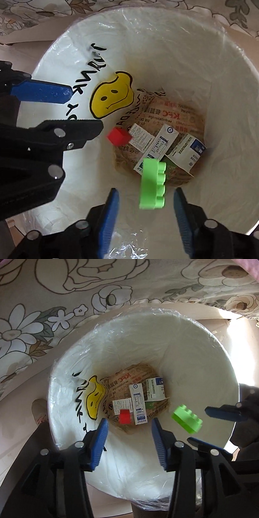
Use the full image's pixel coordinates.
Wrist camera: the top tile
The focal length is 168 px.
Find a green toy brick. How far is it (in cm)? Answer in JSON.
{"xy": [153, 184], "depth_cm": 13.7}
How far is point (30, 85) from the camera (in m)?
0.098
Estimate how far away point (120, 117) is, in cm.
33.6
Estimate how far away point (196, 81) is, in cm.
18.1
